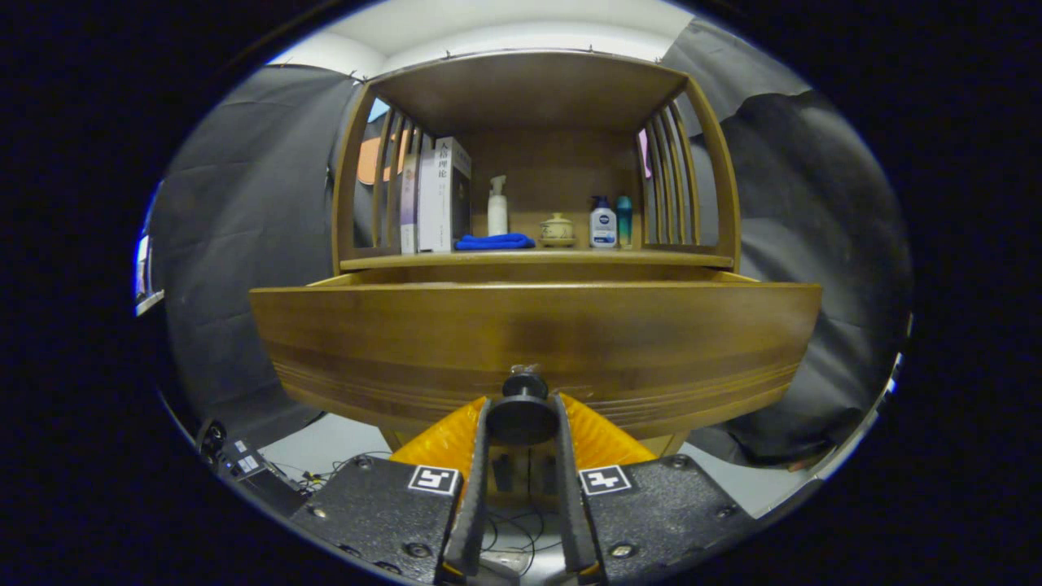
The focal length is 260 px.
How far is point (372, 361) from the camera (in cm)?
15.2
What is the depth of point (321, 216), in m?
0.807
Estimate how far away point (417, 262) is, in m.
0.287
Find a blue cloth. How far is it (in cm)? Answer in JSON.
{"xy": [511, 241], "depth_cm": 47.5}
